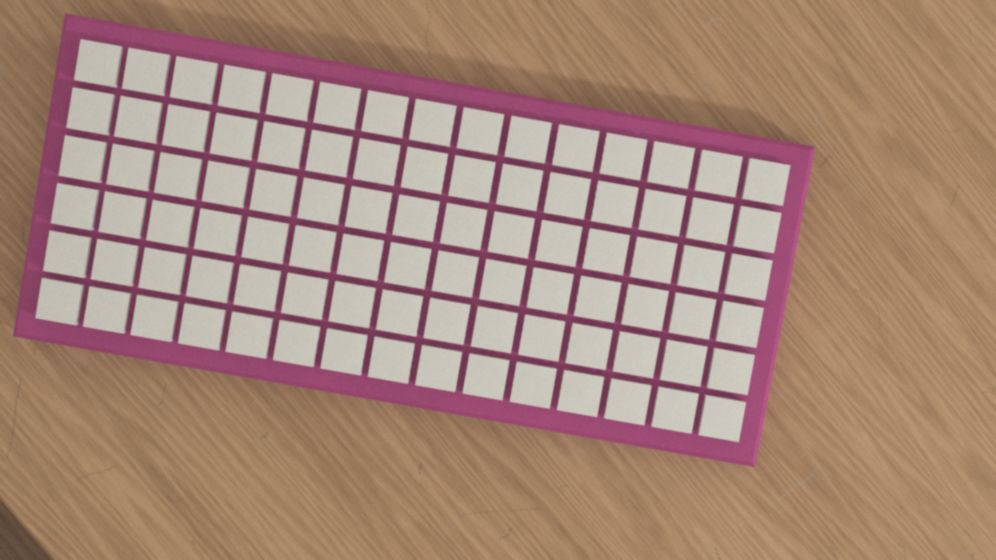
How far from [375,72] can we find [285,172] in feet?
0.173

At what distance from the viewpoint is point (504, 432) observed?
1.675ft

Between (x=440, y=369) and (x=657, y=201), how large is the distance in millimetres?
108

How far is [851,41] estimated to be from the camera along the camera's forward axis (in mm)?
504

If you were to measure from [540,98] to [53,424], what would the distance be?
239 mm

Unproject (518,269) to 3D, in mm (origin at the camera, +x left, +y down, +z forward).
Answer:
(-8, -4, 491)

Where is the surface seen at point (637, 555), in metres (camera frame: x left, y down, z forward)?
(-0.057, 0.113, 0.513)

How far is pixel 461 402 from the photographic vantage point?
1.628 feet

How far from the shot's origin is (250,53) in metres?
0.490

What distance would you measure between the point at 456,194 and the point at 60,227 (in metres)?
0.157

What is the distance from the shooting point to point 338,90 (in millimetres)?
488

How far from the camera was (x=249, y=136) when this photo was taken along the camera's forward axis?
489 millimetres

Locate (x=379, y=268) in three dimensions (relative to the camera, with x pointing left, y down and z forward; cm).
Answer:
(4.7, -0.5, 49.4)

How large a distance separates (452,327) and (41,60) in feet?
0.653

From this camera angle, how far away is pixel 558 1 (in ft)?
1.652

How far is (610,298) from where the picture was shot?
0.491m

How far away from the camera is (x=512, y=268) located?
1.610ft

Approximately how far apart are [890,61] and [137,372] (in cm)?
33.1
